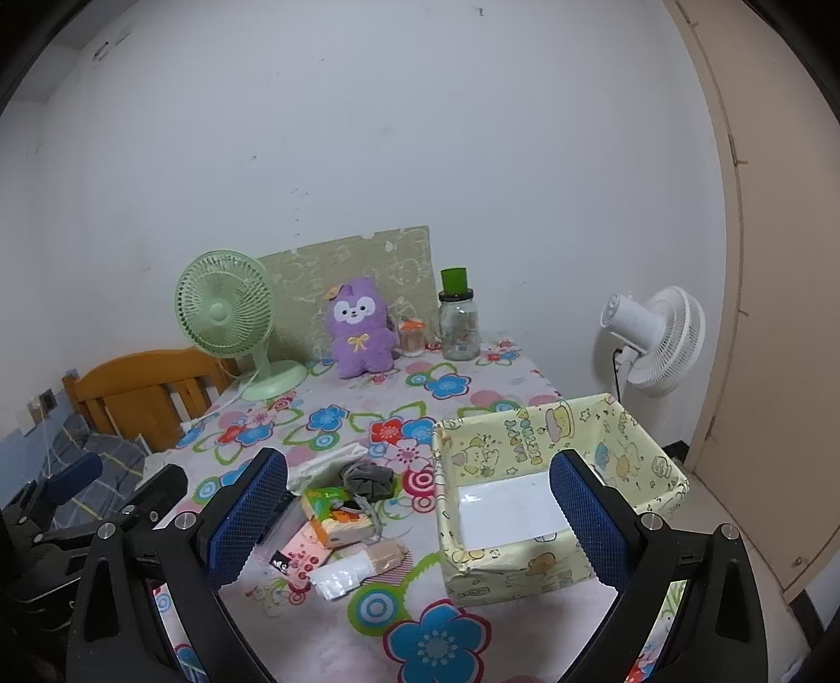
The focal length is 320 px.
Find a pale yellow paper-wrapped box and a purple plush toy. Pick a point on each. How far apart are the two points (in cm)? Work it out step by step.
Pale yellow paper-wrapped box: pixel (508, 444), depth ≈ 31.2 cm
Purple plush toy: pixel (357, 314), depth ≈ 66.4 cm
Gap in the image plane ≈ 28.4 cm
Depth gap = 66.4 - 31.2 = 35.2 cm
Straight-line distance = √(gap in the image plane² + depth gap²) = √(28.4² + 35.2²) = 45.2 cm
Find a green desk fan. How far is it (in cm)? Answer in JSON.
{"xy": [223, 295], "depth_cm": 50.3}
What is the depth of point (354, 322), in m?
0.66
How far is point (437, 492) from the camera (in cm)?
22.4
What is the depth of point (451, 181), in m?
0.66
